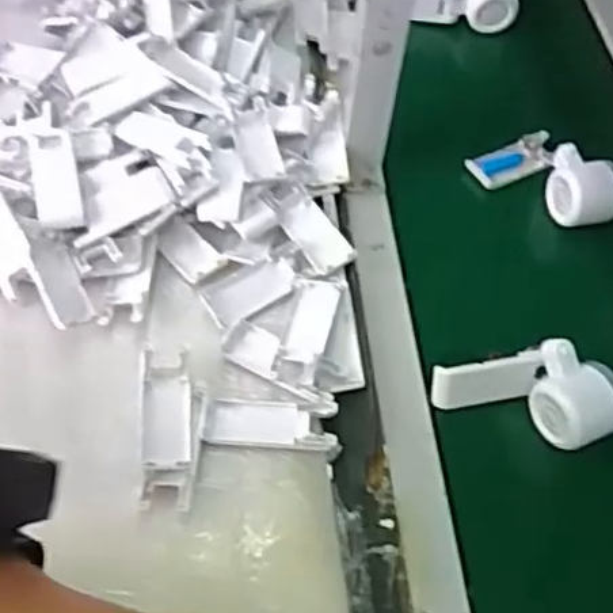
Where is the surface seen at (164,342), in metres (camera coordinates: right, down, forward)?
(-0.119, 0.030, 0.660)

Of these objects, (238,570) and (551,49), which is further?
(551,49)

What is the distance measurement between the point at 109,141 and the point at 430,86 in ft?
1.38

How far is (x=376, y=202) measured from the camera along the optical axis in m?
0.77

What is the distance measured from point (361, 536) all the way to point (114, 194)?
36.1 cm

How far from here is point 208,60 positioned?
32.50 inches

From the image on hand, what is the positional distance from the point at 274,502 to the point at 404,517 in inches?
3.90

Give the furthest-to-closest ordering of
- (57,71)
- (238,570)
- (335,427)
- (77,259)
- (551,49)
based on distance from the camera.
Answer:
(551,49) > (57,71) > (77,259) > (335,427) > (238,570)

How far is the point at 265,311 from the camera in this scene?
683 millimetres

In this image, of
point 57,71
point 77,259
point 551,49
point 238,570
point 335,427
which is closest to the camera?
point 238,570

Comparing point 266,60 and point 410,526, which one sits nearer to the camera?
point 410,526

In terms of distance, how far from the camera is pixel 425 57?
96.8 centimetres

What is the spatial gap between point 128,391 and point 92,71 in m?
0.35

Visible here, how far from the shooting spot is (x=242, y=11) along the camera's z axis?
0.90 metres

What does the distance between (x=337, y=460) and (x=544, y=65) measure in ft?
1.88

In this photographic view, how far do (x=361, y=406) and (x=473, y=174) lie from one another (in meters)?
0.30

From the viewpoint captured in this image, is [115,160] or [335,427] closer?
[335,427]

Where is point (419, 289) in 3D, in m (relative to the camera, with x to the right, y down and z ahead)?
(0.119, -0.018, 0.839)

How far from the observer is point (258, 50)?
839 mm

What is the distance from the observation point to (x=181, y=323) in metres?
0.67

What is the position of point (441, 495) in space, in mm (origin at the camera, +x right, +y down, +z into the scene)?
(103, 144, 605)

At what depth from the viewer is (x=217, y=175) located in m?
0.71

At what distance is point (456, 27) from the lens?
37.79 inches
